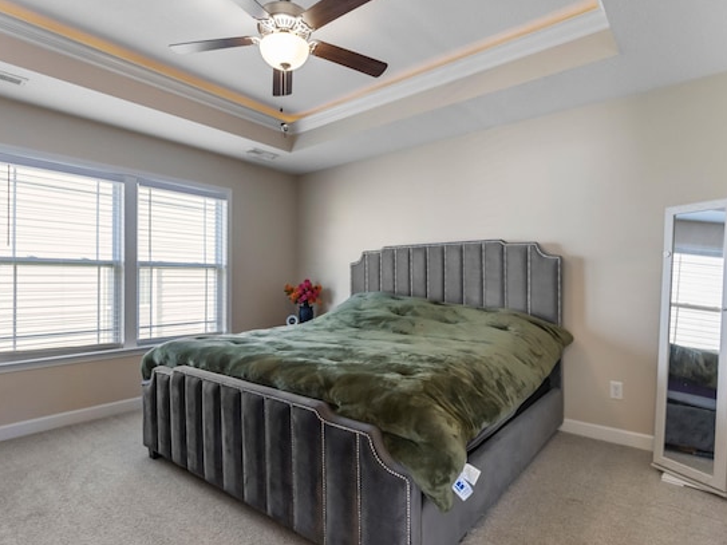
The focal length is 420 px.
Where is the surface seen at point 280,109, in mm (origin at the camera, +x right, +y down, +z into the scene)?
(-749, -1462, 3751)

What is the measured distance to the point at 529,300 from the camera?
3196 millimetres

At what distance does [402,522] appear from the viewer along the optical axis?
4.77ft

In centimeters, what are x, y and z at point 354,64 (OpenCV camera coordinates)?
(-5, -113, 231)

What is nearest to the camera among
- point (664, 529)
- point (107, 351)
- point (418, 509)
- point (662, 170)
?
point (418, 509)

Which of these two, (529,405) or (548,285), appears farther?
(548,285)

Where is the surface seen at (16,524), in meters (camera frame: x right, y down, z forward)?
(-1.59, 1.15, 1.85)

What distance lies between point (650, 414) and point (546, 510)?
129 centimetres

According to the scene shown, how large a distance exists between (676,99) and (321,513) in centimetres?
318

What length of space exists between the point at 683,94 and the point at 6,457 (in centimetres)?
484

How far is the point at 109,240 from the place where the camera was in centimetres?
344

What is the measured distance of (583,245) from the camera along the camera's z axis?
3.08 meters

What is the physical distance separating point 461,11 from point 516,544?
106 inches

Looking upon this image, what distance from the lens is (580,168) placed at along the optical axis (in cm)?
309

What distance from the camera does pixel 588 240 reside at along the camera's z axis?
120 inches

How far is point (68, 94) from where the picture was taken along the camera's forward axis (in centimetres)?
275

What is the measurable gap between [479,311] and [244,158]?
278 cm

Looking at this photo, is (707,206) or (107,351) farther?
(107,351)

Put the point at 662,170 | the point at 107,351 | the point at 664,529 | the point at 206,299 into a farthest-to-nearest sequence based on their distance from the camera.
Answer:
the point at 206,299
the point at 107,351
the point at 662,170
the point at 664,529

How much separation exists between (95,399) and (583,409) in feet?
12.3

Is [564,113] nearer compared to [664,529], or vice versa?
[664,529]

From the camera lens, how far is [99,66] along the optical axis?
271 centimetres

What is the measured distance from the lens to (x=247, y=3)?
1.86 metres
